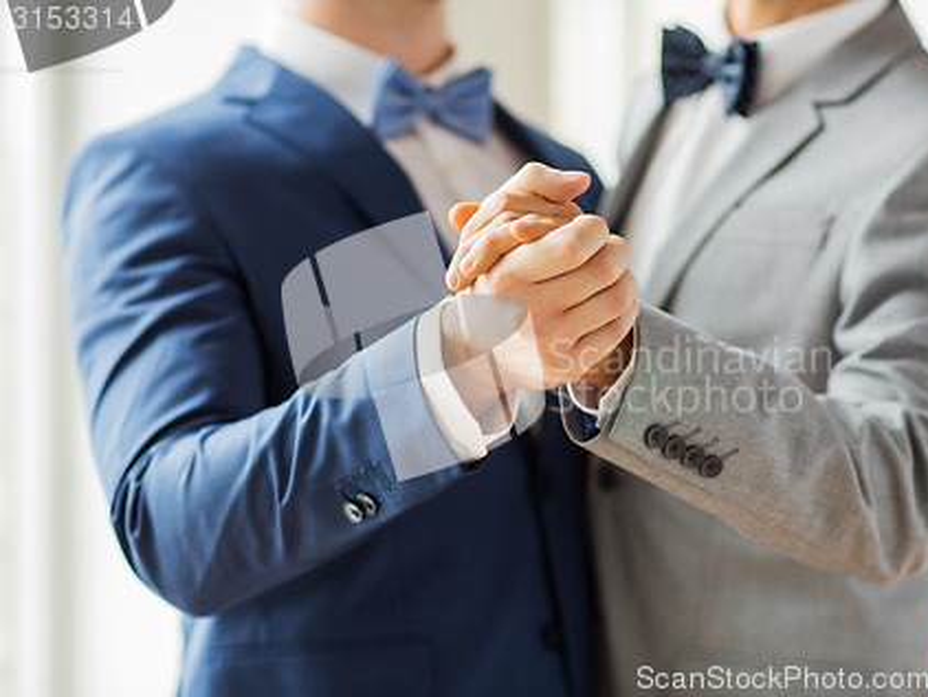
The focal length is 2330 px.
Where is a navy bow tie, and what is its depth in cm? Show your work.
Pixel: (434, 104)
Edge pixels: (374, 104), (493, 108)
Apparent size = √((493 - 374)² + (108 - 104)²) = 119 px
Actual size ≈ 10.6 cm
Depth = focal length · actual size / apparent size = 2330 · 10.6 / 119 = 207.5 cm
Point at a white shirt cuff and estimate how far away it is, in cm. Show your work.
Pixel: (447, 394)
Edge pixels: (418, 322), (478, 458)
Apparent size = √((478 - 418)² + (458 - 322)²) = 149 px
Actual size ≈ 10.5 cm
Depth = focal length · actual size / apparent size = 2330 · 10.5 / 149 = 164.2 cm
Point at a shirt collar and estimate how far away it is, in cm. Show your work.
Pixel: (337, 62)
Edge pixels: (260, 38), (443, 84)
Apparent size = √((443 - 260)² + (84 - 38)²) = 189 px
Actual size ≈ 16.6 cm
Depth = focal length · actual size / apparent size = 2330 · 16.6 / 189 = 204.6 cm
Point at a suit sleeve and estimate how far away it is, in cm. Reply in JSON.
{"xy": [878, 385], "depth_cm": 181.6}
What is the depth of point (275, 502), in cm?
172.1
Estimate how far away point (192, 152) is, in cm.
192.6
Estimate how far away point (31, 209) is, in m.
2.506
